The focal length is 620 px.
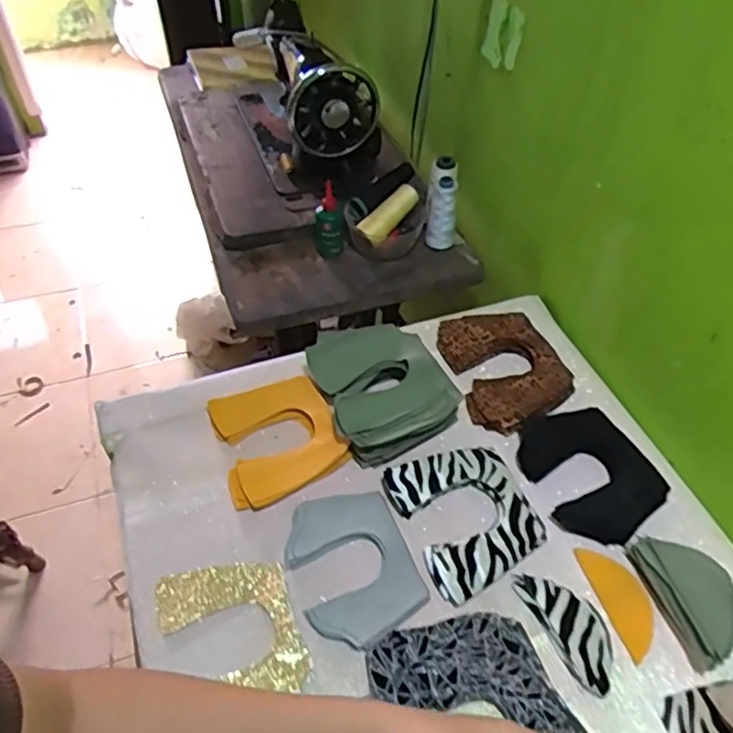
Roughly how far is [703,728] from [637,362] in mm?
385

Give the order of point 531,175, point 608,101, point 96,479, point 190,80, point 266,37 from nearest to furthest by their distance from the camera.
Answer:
point 608,101 < point 531,175 < point 266,37 < point 190,80 < point 96,479

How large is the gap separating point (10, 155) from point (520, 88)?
84.25 inches

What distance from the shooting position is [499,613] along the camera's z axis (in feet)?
1.958

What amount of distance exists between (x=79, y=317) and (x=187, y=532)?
4.506ft

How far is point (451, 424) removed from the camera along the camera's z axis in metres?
0.760

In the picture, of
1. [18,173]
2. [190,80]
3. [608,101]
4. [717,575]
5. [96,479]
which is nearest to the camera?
[717,575]

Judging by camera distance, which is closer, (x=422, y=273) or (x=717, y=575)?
(x=717, y=575)

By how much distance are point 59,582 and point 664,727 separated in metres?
1.210

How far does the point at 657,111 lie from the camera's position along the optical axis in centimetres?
62.5

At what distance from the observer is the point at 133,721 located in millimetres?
351

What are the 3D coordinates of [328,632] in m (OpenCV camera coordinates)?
(-0.035, 0.248, 0.580)

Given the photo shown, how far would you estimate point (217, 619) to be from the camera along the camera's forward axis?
23.79 inches

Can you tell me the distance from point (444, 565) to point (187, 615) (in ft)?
0.829

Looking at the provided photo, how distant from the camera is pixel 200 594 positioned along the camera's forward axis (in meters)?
0.611

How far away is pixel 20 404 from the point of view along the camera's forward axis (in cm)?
163.9

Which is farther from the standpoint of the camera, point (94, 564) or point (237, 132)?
point (94, 564)

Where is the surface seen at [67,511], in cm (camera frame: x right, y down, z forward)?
(-69.2, 33.5, 144.4)

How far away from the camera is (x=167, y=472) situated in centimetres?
70.8

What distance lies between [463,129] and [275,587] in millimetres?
740

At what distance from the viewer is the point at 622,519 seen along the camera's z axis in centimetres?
65.4

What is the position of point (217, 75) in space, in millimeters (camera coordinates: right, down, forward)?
(-319, -621, 1331)

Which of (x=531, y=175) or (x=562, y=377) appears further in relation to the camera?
(x=531, y=175)
